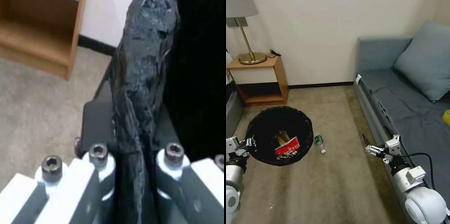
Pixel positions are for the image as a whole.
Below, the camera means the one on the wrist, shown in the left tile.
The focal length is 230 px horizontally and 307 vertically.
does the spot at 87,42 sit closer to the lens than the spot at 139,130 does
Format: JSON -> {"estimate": false}
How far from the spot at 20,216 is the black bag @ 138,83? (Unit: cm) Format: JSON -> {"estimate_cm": 5.8}
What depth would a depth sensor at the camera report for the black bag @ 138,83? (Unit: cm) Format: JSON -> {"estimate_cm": 9.9}
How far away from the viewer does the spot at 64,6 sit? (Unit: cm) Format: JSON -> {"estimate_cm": 119.0}
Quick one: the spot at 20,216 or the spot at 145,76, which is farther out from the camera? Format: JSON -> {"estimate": "spot at 145,76"}
